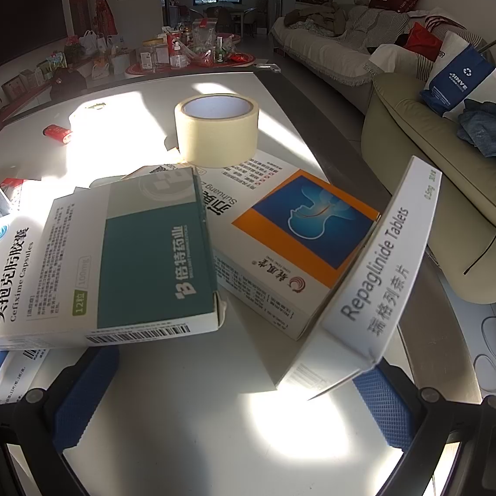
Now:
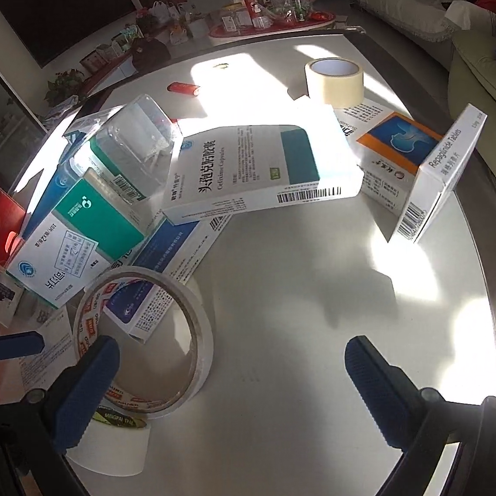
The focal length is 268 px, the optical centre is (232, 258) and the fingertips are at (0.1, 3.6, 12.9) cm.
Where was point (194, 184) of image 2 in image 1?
out of view
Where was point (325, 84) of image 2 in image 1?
[197, 132]
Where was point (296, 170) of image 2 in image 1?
[109, 302]
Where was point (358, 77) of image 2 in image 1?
[250, 120]
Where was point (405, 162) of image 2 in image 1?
[308, 259]
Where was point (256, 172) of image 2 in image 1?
[56, 297]
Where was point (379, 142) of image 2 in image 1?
[269, 223]
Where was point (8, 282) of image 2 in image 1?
out of view
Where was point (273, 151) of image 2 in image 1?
[87, 256]
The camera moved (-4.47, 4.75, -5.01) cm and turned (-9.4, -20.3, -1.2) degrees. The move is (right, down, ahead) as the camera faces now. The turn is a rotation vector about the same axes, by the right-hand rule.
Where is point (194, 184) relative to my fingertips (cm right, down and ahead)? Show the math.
Match in image 1: out of view, so can't triangulate
Estimated depth: about 15.9 cm
Right of the camera: about -2.4 cm
Down from the camera: about -4.5 cm
From the fingertips = (right, down, depth) - fingertips = (-2.4, -4.5, 15.9) - (0.1, 3.6, 12.9) = (-2.5, -8.1, 3.0) cm
Between the fingers? no
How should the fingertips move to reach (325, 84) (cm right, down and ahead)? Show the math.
Match in image 1: (197, 132)
Lens distortion: too large to triangulate
Estimated depth: about 16.6 cm
Right of the camera: about 7.2 cm
Down from the camera: about -13.4 cm
From the fingertips = (right, down, depth) - fingertips = (7.2, -13.4, 16.6) - (0.1, 3.6, 12.9) = (7.1, -17.0, 3.7) cm
Between the fingers? no
